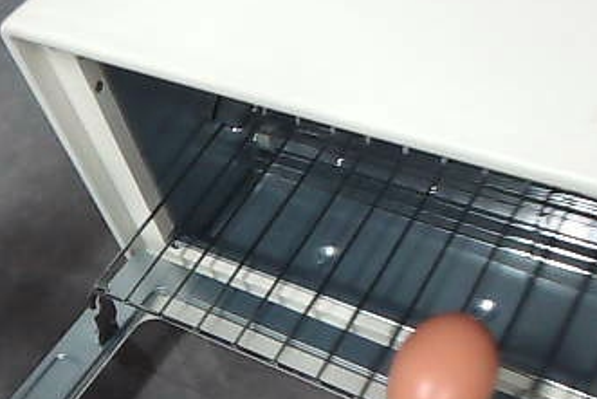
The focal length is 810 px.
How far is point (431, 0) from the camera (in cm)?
32.1
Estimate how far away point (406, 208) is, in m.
0.51
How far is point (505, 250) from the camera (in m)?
0.47
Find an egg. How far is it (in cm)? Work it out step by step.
Location: (442, 376)
Opposite edges: (388, 379), (496, 379)
Apparent size = 496 - 388 = 108 px
Physical size ≈ 4.7 cm
Depth = focal length * physical size / apparent size = 810 * 4.7 / 108 = 35.2 cm
